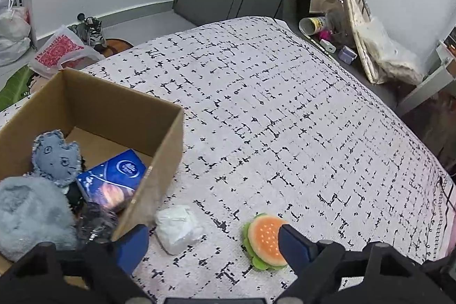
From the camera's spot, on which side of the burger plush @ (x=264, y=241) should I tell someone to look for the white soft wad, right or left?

Left

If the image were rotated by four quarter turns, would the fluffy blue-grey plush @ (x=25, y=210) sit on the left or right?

Left

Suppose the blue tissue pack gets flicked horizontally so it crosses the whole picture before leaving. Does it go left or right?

Right

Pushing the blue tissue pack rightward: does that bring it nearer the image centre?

Yes

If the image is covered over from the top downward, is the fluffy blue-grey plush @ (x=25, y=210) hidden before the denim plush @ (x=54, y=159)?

No

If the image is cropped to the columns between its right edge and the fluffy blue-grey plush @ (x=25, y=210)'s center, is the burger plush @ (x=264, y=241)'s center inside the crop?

Yes

